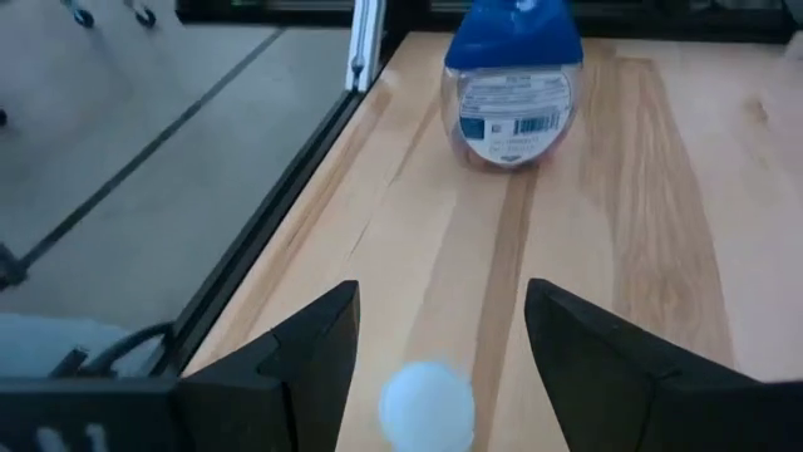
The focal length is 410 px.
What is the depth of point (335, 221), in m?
0.24
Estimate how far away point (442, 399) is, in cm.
11.0
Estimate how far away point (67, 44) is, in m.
2.58
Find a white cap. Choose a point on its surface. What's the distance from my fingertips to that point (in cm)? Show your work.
Where the fingertips would meet: pixel (446, 299), depth ~ 10.9 cm
White cap: pixel (427, 402), depth ~ 11.0 cm
Ahead = object depth - fingertip depth = 11.0 - 10.9 = 0.1 cm
Right of the fingertips ~ -0.5 cm
Down from the fingertips ~ 2.8 cm
Distance = sqrt(ahead**2 + right**2 + down**2) = sqrt(0.1**2 + (-0.5)**2 + 2.8**2) = 2.8 cm
